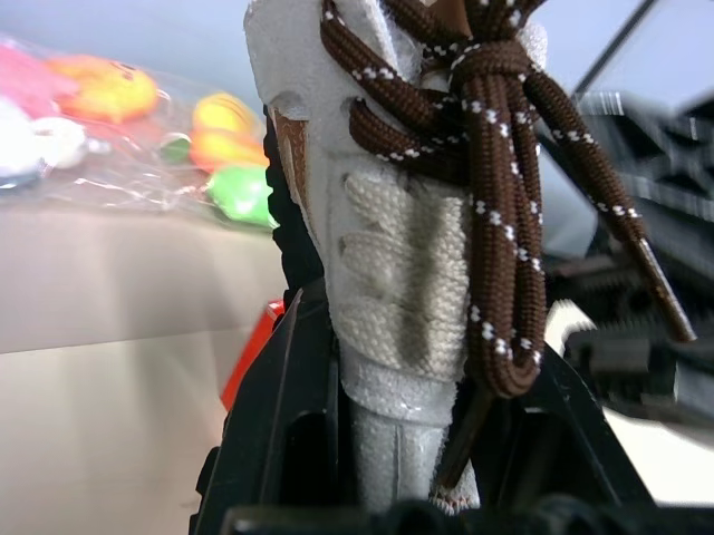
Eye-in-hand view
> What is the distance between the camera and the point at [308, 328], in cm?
7.0
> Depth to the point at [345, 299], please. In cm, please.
6.2
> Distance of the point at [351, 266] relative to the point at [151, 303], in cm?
27.7
